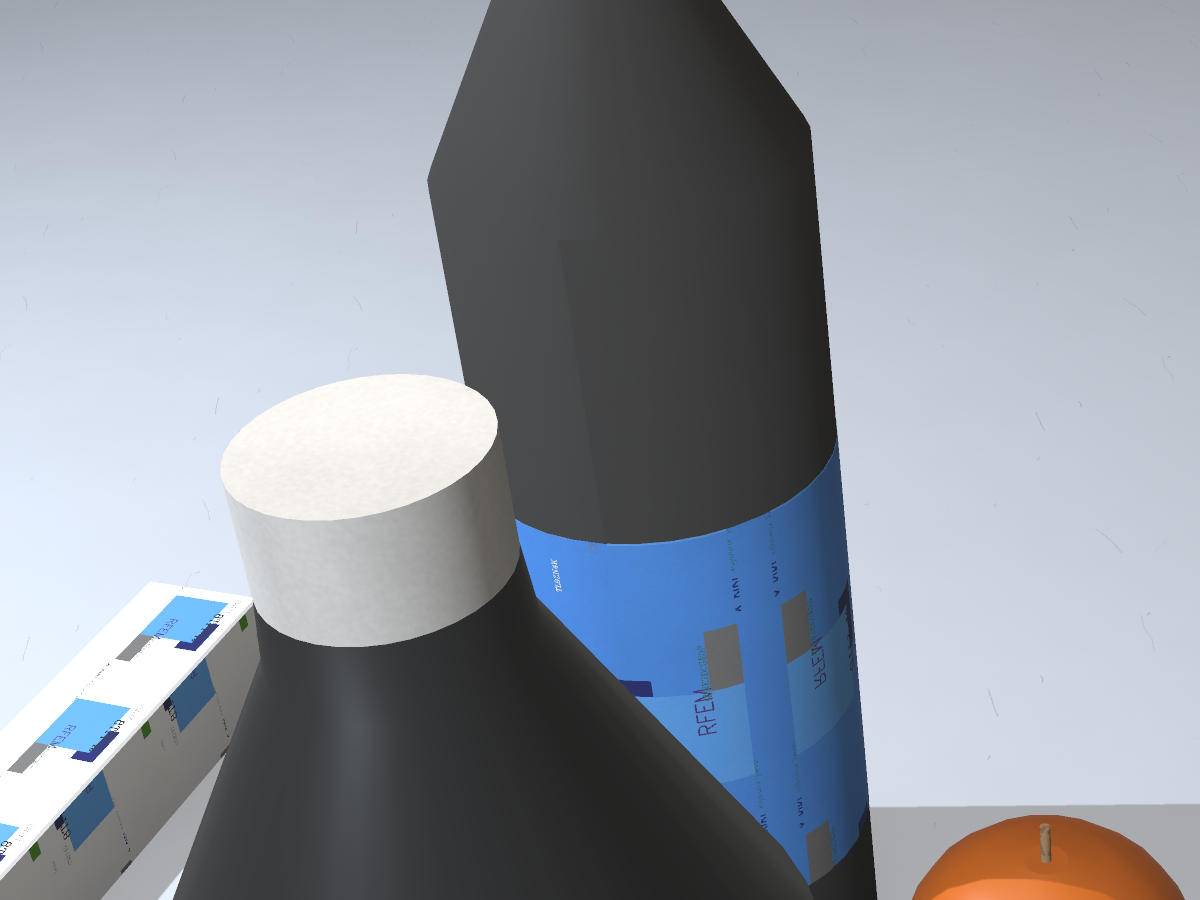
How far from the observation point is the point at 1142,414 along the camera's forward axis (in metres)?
0.80

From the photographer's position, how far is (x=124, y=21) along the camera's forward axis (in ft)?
4.50

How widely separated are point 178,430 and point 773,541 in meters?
0.45

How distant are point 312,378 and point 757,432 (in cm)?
46.2

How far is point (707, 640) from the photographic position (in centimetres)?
50.5

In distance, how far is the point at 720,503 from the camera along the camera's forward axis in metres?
0.49

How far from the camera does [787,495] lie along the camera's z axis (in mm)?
497

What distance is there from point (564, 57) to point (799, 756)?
18.7 cm

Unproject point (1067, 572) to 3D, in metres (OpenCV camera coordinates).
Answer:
(0.158, 0.041, 0.724)

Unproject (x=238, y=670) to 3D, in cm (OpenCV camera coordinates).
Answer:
(-11.8, 7.2, 70.0)

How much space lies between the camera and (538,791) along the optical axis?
23.3cm

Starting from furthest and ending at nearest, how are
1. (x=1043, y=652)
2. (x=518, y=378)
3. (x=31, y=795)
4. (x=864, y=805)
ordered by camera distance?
(x=1043, y=652) → (x=31, y=795) → (x=864, y=805) → (x=518, y=378)

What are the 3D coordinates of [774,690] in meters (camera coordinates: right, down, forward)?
(0.042, 0.058, 0.519)

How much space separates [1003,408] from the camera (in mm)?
821

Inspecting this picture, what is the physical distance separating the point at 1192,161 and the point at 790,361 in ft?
1.85

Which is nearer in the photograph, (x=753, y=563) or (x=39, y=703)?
(x=753, y=563)

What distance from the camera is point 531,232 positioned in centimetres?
45.5

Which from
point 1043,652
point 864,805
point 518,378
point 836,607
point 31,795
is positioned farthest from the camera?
point 1043,652

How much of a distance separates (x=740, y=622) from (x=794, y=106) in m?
0.12

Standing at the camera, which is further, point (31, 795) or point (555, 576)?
point (31, 795)

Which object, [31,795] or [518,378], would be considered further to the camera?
[31,795]

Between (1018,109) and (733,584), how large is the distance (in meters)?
0.62

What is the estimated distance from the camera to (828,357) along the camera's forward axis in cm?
50.5
